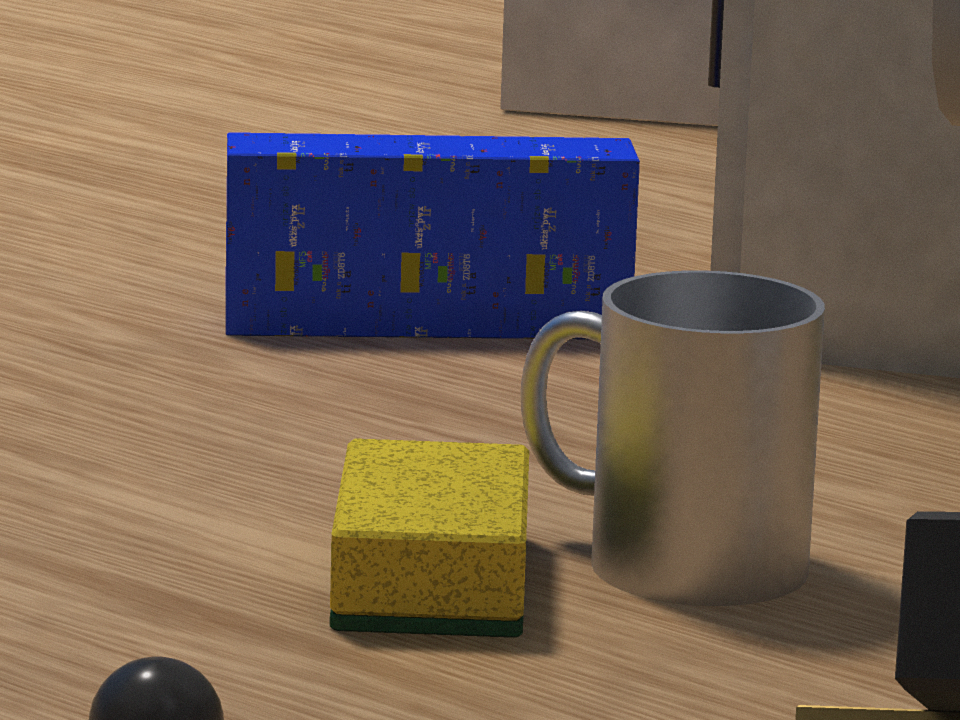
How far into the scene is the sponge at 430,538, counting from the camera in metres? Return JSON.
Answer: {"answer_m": 1.31}
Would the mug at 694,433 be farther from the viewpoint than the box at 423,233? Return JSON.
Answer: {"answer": false}
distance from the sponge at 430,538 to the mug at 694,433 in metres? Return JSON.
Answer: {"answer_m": 0.10}
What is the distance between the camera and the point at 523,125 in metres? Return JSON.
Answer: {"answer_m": 2.05}
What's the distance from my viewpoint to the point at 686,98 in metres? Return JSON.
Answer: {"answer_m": 2.05}
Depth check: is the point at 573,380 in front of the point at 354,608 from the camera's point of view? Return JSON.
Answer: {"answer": false}
